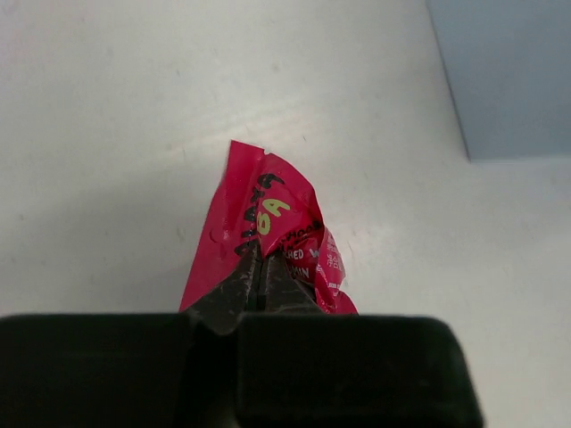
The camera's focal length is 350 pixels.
For this image, is the spot at <301, 129> less than 7 cm away from the camera? True or false?

false

How far does the spot at <229, 82> lie from the point of view of this shot?

16.3 cm

depth of the spot at <401, 152>

18.3 cm

I'm trying to figure out if the spot at <69, 155> or the spot at <510, 325> is closer to the camera. Which?

the spot at <69, 155>

